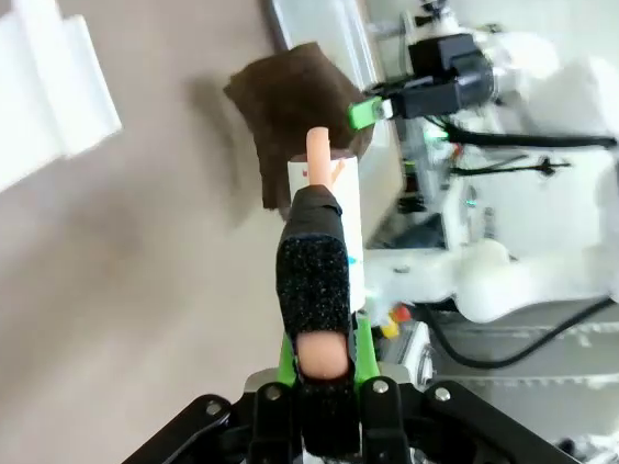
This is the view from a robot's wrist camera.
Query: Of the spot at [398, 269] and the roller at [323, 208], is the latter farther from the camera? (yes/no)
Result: No.
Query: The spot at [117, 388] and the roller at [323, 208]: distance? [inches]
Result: Estimated: 11.0 in.
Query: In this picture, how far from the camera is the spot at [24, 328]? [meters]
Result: It's roughly 0.228 m from the lens.
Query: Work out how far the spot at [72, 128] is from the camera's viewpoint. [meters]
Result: Its depth is about 0.192 m.
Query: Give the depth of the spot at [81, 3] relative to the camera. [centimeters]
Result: The camera is 26.5 cm from the spot at [81, 3].
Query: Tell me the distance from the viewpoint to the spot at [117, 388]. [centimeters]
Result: Roughly 29.2 cm from the viewpoint.
